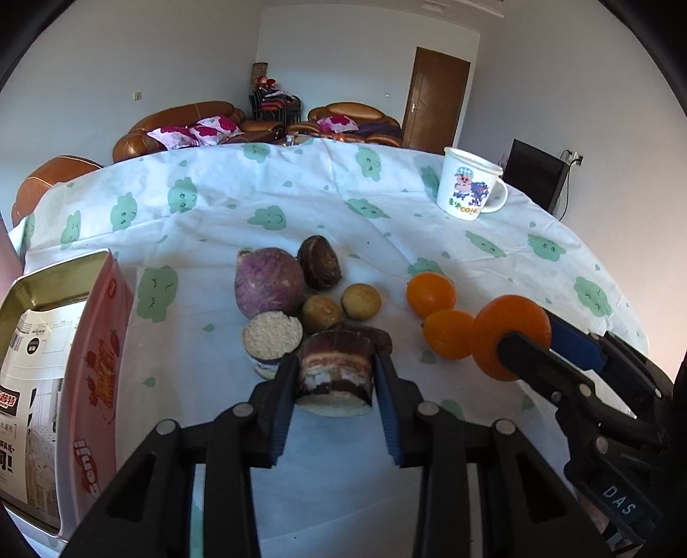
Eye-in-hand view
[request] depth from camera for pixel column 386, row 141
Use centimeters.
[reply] 292.9 centimeters
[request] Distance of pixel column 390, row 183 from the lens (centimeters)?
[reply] 39.4 centimeters
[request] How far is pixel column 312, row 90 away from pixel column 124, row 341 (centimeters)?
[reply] 452.6 centimeters
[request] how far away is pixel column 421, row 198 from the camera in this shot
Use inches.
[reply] 15.6 inches
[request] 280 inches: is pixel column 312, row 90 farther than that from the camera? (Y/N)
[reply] N
